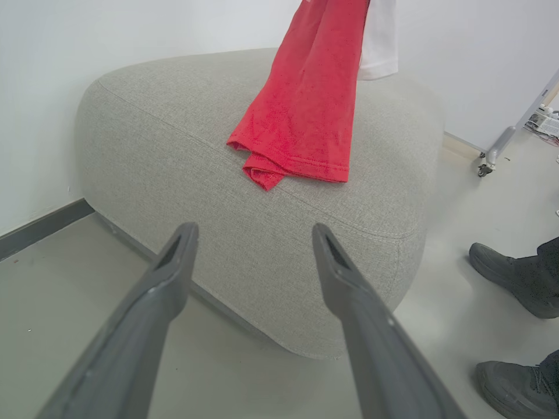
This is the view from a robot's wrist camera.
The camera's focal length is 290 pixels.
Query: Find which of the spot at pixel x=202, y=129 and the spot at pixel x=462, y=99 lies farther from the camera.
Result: the spot at pixel x=462, y=99
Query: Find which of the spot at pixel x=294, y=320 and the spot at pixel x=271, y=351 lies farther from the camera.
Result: the spot at pixel x=271, y=351
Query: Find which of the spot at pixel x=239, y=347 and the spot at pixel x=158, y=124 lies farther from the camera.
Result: the spot at pixel x=239, y=347
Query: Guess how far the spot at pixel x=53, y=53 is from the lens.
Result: 15.5 in
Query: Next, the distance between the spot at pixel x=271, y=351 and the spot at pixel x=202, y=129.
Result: 15.8 in
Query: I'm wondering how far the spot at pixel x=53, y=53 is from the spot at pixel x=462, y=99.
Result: 68.5 in
